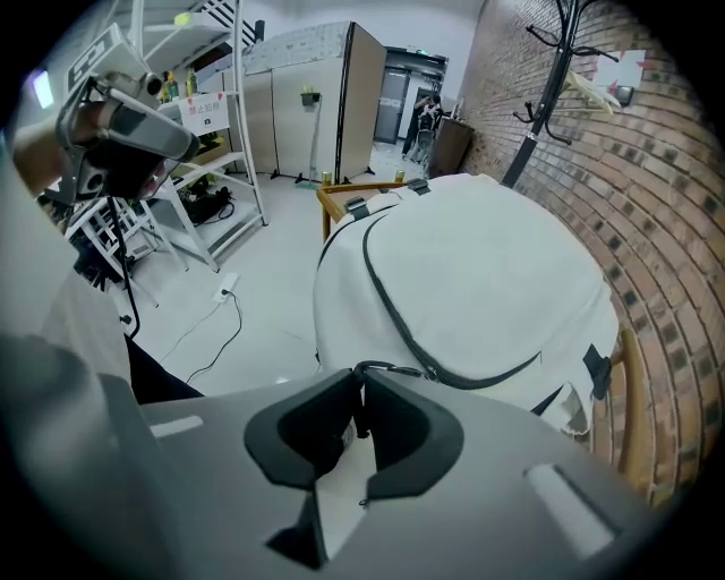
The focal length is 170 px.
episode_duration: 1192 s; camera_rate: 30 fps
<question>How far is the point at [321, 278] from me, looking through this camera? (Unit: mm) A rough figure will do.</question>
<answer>276</answer>
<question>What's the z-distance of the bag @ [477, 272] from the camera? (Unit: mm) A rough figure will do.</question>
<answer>146</answer>
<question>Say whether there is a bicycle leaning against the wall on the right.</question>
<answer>No, there is no bicycle leaning against that wall.</answer>
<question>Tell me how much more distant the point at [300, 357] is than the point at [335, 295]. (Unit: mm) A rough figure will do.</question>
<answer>514</answer>
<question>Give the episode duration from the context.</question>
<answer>1192 s</answer>
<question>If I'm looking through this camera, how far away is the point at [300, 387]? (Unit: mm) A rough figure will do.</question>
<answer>76</answer>
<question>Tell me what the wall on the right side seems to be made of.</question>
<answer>It seems to be made of brick.</answer>
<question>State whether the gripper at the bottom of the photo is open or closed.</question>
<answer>Mostly closed, tips touching</answer>
